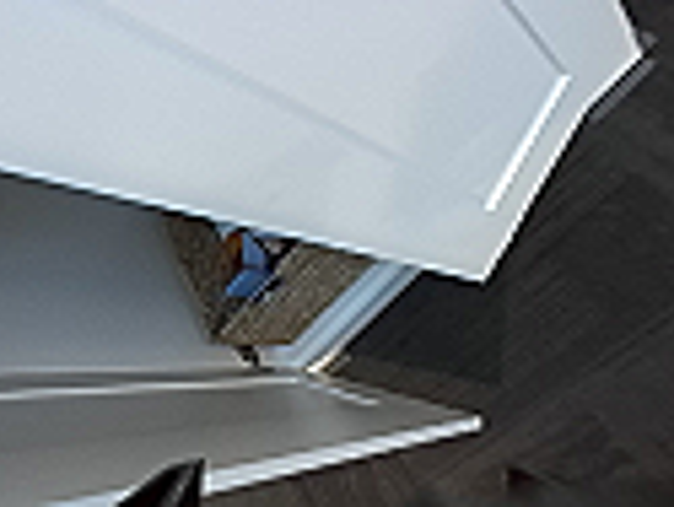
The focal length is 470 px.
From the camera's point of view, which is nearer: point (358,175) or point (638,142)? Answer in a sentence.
That's point (358,175).
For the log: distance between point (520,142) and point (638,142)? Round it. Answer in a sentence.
That's roughly 0.21 m.
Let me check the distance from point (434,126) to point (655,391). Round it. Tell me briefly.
Just about 0.48 m.
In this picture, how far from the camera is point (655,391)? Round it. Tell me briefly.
Looks like 0.68 m.
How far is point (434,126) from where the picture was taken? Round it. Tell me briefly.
0.51 m, roughly.
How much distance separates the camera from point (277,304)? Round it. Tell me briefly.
About 0.88 m.
